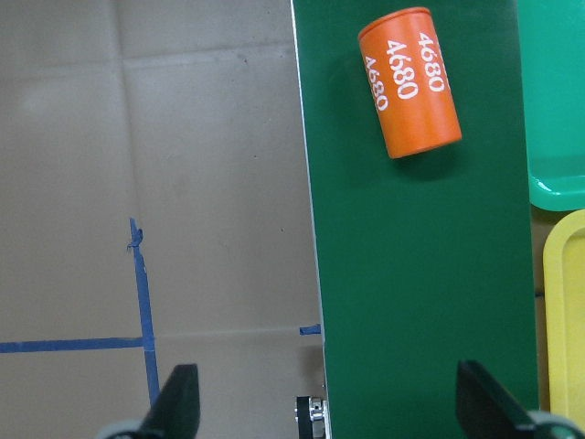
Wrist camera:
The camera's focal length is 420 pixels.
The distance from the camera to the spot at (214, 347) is 38 centimetres.
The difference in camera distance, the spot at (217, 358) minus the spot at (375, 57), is 12 centimetres.
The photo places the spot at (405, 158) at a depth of 29 centimetres.
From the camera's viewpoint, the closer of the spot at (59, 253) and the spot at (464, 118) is the spot at (464, 118).
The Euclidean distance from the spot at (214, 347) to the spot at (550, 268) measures 29 centimetres.
